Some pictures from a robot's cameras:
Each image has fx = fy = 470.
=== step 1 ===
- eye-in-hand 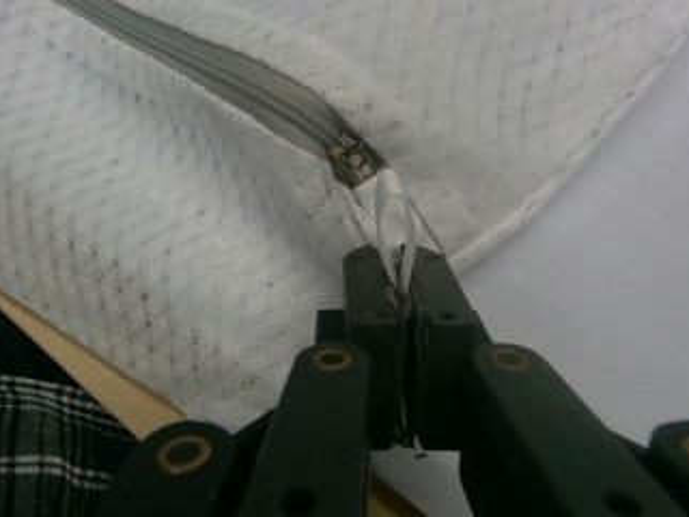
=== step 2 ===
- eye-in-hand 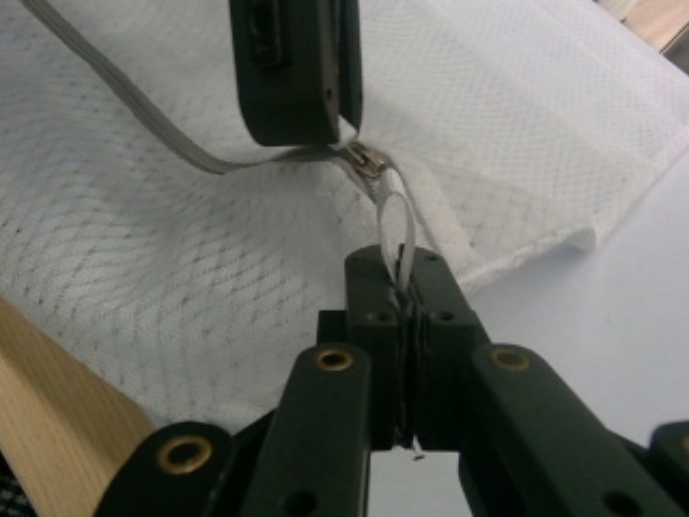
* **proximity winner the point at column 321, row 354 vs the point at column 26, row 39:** point at column 321, row 354
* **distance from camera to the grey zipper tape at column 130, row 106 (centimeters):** 19.5
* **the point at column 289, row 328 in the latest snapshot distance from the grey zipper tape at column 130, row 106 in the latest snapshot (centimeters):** 12.4
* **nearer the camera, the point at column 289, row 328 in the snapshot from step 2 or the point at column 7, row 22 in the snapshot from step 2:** point at column 289, row 328 in the snapshot from step 2
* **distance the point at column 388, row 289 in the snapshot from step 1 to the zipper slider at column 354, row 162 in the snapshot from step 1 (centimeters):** 4.4
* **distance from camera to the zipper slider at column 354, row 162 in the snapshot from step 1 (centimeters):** 12.0
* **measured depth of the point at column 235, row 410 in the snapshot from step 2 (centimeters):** 12.6
